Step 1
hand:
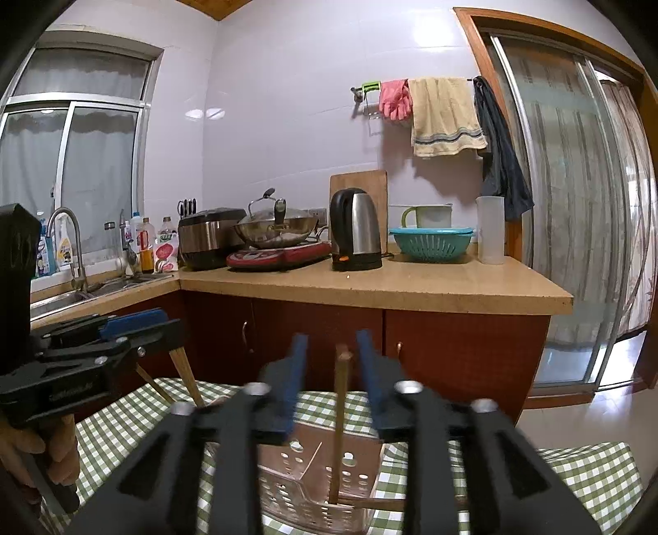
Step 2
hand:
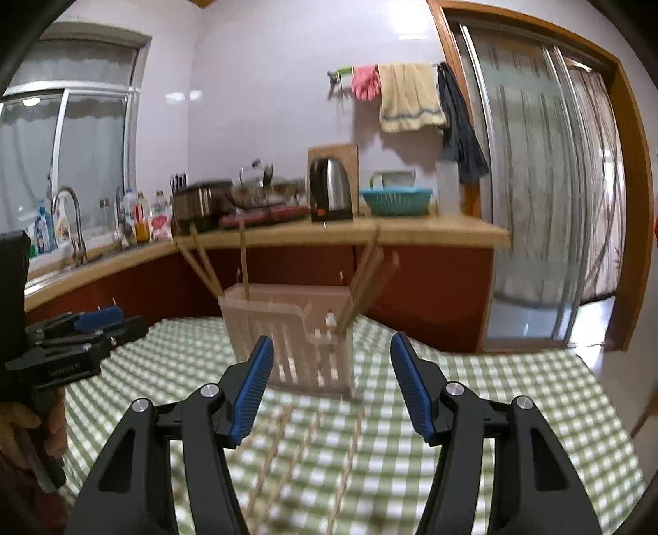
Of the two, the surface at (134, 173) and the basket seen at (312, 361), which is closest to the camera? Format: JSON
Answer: {"estimate": "basket seen at (312, 361)"}
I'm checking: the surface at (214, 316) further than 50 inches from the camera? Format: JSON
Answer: {"estimate": false}
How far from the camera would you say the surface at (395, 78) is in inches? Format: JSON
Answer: {"estimate_in": 33.2}
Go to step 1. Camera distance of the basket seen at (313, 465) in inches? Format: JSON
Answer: {"estimate_in": 7.7}
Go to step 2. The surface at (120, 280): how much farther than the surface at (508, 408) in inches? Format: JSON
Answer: {"estimate_in": 22.7}
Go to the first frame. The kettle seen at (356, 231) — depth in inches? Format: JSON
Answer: {"estimate_in": 26.7}
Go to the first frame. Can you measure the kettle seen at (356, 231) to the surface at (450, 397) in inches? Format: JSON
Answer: {"estimate_in": 19.4}
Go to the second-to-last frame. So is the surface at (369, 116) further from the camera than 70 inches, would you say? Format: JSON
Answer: {"estimate": false}
